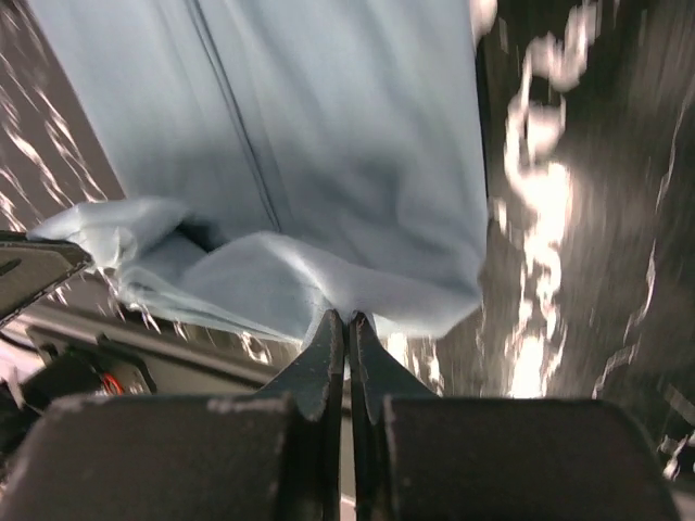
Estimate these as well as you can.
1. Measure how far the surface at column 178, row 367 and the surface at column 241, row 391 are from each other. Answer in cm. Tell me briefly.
7.7 cm
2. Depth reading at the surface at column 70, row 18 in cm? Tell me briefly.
Close to 25.8 cm.
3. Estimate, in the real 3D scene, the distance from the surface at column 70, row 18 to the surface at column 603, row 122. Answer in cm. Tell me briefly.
Estimated: 30.4 cm.
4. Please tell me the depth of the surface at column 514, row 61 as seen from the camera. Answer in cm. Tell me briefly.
Close to 17.7 cm.
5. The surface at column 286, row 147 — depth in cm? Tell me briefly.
Approximately 21.7 cm.
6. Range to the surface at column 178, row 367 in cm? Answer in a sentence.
It's 43.1 cm away.
